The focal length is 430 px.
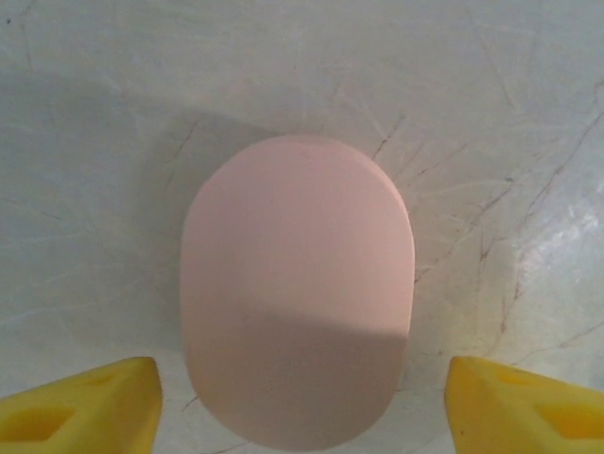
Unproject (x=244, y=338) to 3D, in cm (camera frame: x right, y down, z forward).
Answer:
(-1.0, 1.9, 7.5)

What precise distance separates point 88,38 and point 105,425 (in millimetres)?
75

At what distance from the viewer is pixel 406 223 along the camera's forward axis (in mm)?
68

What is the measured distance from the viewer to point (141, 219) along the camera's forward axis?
0.327ft

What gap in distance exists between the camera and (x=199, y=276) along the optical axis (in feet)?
0.236

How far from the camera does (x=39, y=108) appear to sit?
0.309ft

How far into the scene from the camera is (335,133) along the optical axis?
9.0 cm

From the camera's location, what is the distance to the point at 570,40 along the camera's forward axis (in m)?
0.081

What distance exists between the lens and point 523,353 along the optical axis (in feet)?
0.330

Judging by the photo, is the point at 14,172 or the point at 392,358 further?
the point at 14,172

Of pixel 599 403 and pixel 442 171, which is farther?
pixel 442 171

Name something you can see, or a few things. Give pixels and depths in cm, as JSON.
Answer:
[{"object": "pink case", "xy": [295, 292], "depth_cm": 7.1}, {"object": "bench", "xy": [527, 84], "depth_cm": 8.4}]

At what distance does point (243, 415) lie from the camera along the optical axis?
0.263ft

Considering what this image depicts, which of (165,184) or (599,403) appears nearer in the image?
(599,403)

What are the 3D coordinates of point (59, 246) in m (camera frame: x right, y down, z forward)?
(-0.059, 0.005, 0.104)

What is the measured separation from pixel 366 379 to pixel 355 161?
0.038 m

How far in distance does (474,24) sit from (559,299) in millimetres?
62

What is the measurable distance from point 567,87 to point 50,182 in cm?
11.3
